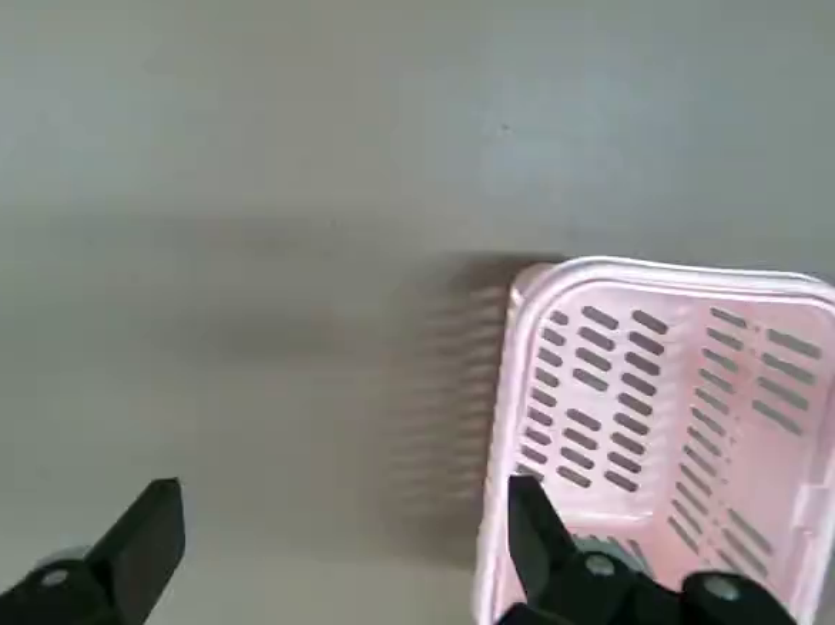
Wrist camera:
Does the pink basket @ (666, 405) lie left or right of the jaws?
right
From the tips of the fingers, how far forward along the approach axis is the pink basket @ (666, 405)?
12.0 in
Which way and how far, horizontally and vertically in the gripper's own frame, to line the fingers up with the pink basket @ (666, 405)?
9.8 in to the right, 3.3 in down
